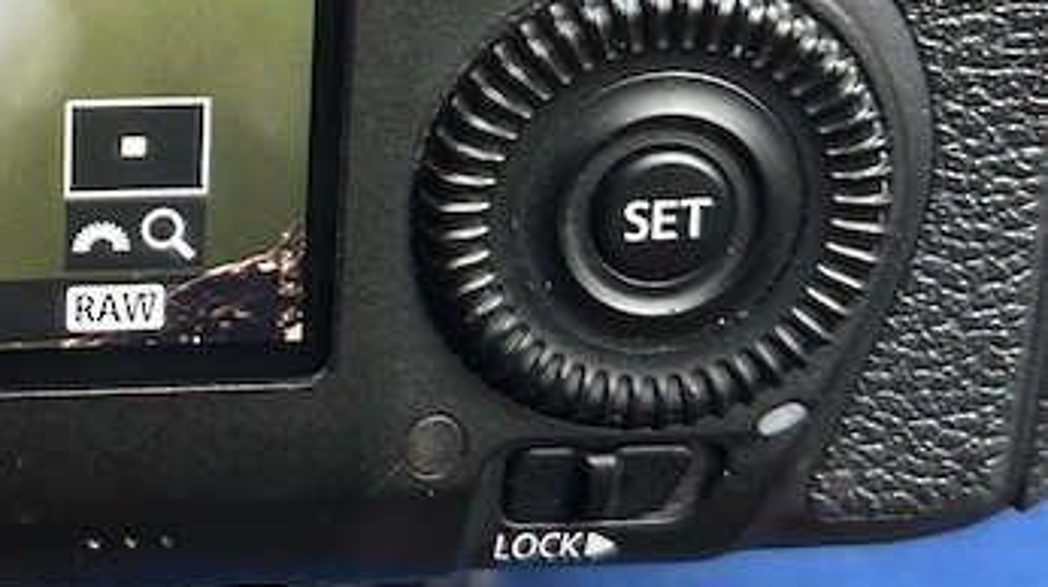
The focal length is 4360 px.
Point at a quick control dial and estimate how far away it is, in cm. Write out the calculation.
Location: (652, 198)
Edges: (446, 331), (861, 68)
Apparent span = sqrt((861 - 446)^2 + (331 - 68)^2) = 491 px
Actual span ≈ 2.9 cm
Depth = focal length * actual span / apparent span = 4360 * 2.9 / 491 = 25.8 cm
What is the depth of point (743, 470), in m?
0.261
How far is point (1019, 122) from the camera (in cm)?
25.9
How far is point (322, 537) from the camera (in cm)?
25.8
